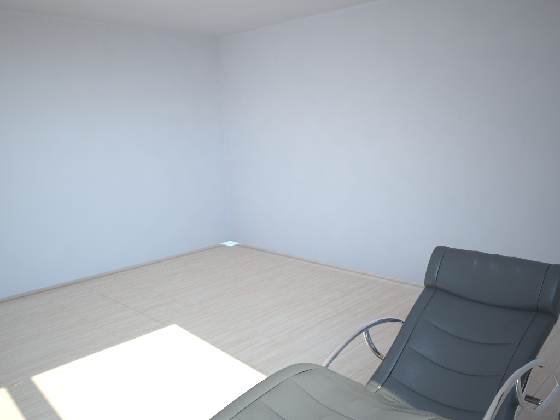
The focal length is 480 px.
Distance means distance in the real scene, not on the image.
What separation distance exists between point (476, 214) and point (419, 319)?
2176 millimetres

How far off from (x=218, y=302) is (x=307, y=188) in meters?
1.92

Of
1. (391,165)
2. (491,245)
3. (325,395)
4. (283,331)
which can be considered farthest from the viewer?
(391,165)

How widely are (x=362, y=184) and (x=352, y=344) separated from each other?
2108 mm

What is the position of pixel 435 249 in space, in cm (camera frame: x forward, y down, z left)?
(300, 25, -96)

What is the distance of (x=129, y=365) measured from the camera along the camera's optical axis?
361 cm

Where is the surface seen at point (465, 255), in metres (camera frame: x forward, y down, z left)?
(2.87, 0.27, -1.10)

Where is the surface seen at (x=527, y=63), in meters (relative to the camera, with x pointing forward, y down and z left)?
(4.07, -1.23, -2.08)

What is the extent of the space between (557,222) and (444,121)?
1.34 m

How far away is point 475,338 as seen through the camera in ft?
8.41

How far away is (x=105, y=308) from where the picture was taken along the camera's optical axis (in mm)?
4789

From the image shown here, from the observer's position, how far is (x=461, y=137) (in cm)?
455

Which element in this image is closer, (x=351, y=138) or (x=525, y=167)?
(x=525, y=167)

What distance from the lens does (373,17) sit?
5011 millimetres

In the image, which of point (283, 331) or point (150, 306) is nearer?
point (283, 331)

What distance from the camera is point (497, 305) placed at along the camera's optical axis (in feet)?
8.74

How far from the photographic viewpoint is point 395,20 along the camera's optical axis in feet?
15.9

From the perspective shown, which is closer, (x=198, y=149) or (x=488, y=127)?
(x=488, y=127)

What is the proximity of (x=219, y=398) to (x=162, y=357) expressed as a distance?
77 centimetres

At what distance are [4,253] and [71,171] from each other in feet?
3.63

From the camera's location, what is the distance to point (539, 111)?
13.3ft

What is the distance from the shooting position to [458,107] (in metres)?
4.54

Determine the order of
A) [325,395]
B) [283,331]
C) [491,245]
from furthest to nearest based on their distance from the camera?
[491,245] > [283,331] > [325,395]
